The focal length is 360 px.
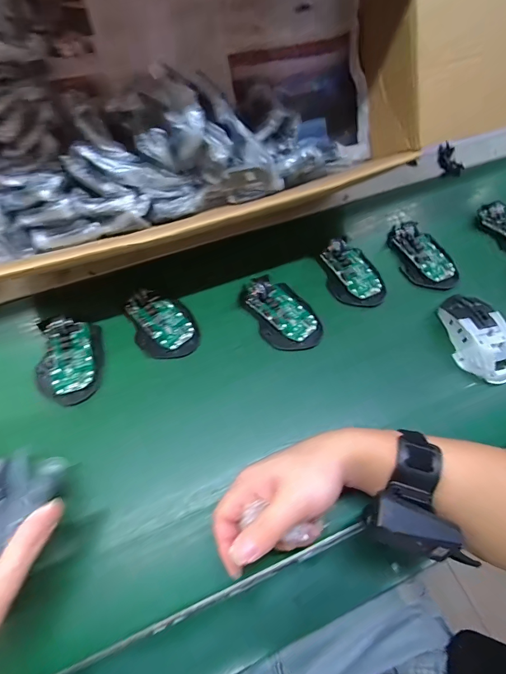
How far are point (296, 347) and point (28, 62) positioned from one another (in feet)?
1.34

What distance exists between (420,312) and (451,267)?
0.277ft

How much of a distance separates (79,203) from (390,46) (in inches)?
15.27

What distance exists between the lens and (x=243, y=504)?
0.30 meters

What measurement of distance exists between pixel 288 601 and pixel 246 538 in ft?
0.33

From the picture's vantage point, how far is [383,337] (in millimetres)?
489

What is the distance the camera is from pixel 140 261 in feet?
1.77

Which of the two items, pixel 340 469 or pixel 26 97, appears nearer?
pixel 340 469

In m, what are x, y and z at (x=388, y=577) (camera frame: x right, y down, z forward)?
(0.122, 0.218, 0.326)

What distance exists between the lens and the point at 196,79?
1.331 ft

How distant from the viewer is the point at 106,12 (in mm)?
438

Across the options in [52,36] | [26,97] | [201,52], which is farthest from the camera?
[201,52]

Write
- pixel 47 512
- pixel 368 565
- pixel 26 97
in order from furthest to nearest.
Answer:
pixel 26 97 → pixel 368 565 → pixel 47 512

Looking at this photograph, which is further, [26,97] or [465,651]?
[465,651]

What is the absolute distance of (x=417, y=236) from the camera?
50.4 centimetres

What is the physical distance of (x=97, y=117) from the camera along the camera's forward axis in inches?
15.55

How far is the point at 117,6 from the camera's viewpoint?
436 millimetres

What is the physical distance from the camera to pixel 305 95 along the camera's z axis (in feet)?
1.62

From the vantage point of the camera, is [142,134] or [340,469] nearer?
[340,469]

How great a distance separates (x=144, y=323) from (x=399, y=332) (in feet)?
1.07

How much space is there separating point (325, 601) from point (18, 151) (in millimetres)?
532

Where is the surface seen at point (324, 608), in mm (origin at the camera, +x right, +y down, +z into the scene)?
(63, 240, 318)

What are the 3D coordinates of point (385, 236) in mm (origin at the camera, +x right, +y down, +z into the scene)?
(190, -144, 524)
